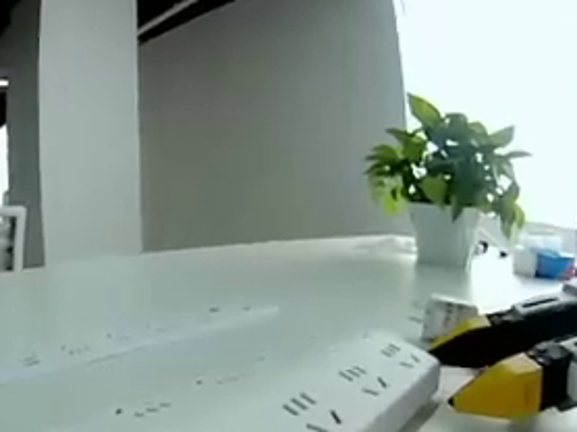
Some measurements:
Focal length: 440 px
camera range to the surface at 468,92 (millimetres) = 2234
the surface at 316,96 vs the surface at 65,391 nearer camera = surface at 65,391
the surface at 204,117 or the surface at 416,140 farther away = surface at 204,117
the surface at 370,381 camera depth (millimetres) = 199
